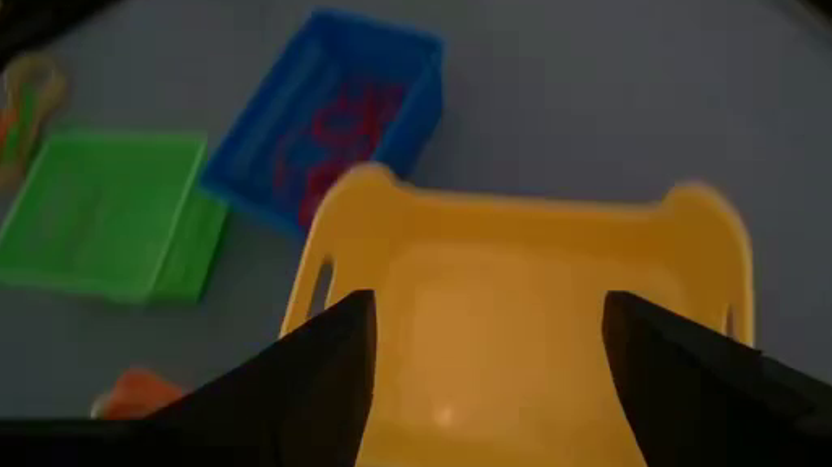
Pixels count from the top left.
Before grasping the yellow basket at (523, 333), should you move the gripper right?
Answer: Yes.
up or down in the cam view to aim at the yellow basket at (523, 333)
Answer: Down.
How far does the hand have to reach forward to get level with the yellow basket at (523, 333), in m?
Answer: 0.164 m.
